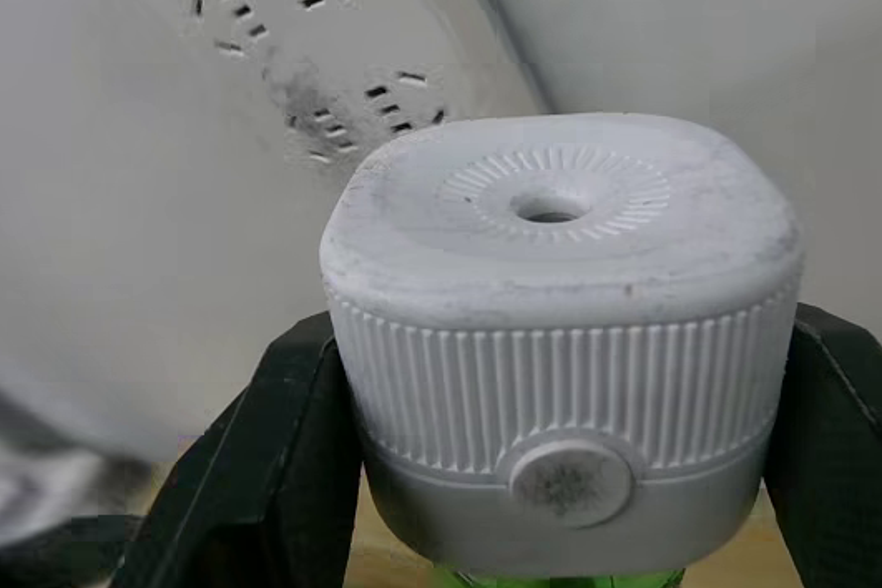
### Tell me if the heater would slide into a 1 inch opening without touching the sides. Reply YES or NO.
NO

